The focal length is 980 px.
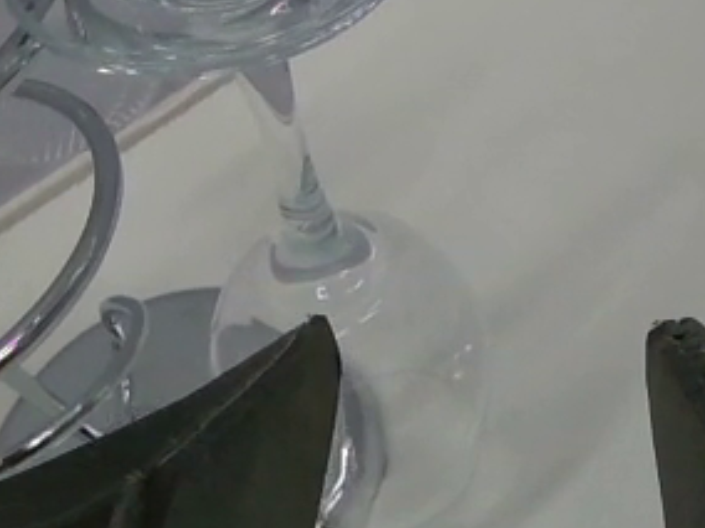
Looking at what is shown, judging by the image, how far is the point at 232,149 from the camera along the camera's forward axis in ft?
1.548

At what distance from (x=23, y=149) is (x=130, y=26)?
33.8 cm

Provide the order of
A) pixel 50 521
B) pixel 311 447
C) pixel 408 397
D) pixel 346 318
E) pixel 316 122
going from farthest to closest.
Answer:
pixel 316 122 → pixel 408 397 → pixel 346 318 → pixel 311 447 → pixel 50 521

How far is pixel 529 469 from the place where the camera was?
0.346m

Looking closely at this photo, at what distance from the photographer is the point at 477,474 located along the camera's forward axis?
1.150 ft

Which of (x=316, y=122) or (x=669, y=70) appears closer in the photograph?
(x=669, y=70)

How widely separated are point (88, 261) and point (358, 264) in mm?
64

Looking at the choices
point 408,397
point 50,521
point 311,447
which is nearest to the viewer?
point 50,521

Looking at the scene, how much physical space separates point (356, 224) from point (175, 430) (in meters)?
0.146

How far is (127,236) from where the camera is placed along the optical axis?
1.506 ft

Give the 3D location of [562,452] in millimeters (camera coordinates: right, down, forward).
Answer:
(76, 68, 346)

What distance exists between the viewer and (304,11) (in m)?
0.162

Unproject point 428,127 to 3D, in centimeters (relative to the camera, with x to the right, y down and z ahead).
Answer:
(3.5, -6.3, 44.7)

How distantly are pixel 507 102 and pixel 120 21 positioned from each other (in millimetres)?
301

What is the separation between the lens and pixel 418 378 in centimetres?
37.9

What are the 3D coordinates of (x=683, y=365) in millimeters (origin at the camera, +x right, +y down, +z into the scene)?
(41, 13, 117)

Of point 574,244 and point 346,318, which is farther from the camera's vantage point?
point 574,244

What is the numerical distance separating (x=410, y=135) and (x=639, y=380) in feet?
0.529

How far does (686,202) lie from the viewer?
0.388 m

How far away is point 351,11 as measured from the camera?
6.28 inches

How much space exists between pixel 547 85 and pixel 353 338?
23.6cm

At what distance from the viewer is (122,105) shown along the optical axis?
495 mm

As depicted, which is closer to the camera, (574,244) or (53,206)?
(574,244)
